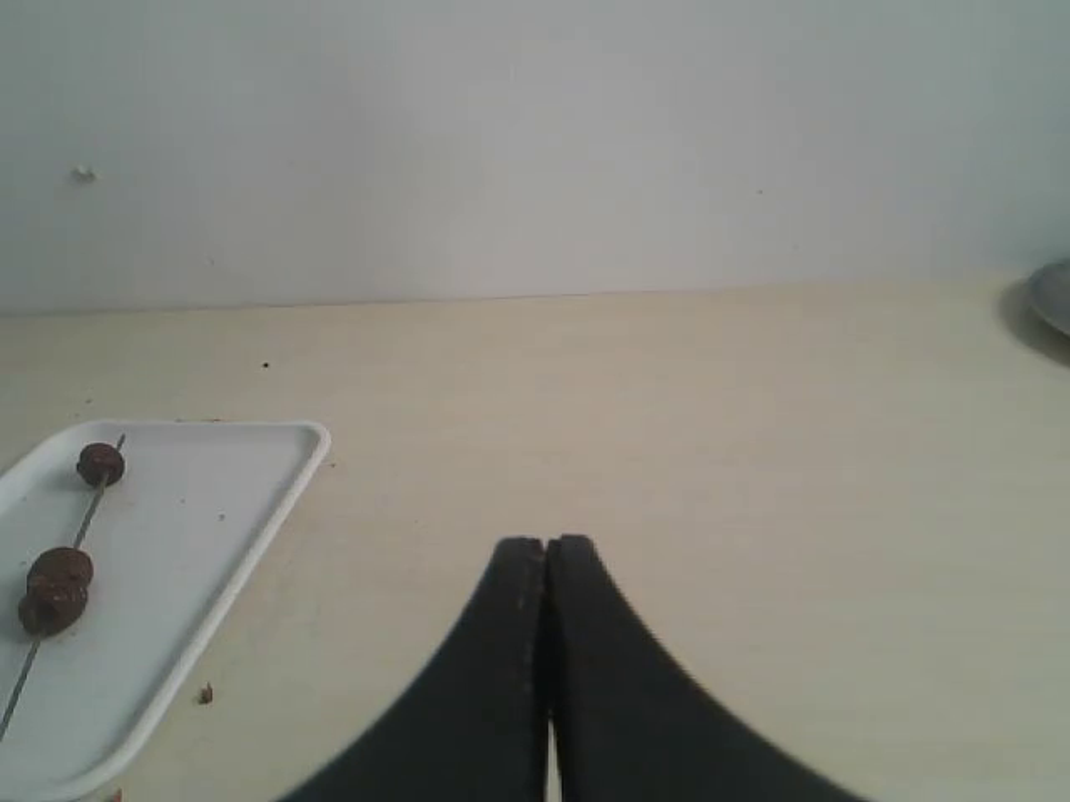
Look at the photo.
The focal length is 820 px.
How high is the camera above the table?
27.7cm.
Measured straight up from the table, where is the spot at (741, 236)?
4.7cm.
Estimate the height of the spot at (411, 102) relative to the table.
16.5cm.
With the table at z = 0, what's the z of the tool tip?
19.0cm.
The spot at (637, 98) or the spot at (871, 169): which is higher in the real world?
The spot at (637, 98).
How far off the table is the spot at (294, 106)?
16.6cm.
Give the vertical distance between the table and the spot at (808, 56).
17.8cm.
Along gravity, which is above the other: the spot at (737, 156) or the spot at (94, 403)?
The spot at (737, 156).
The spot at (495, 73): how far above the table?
18.1cm.
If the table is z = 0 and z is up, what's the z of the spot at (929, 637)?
0.0cm.
